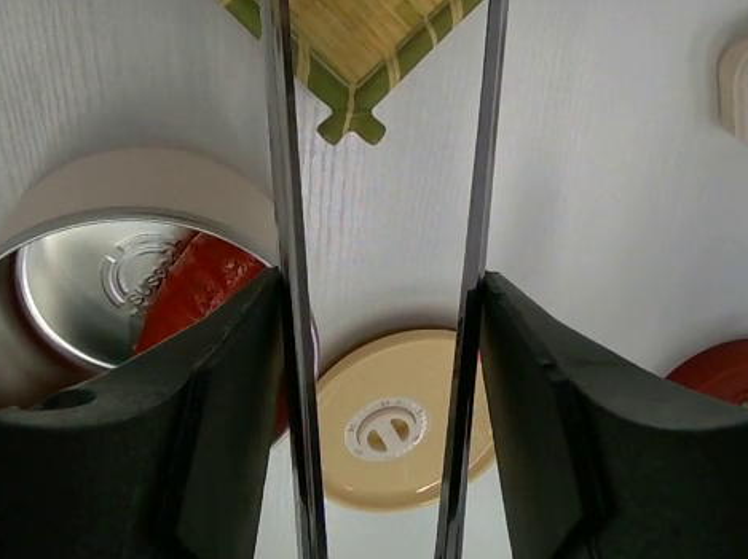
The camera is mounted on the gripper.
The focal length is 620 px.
1. What is the distance that the fingertips are from the red round lid at (747, 373)?
307 mm
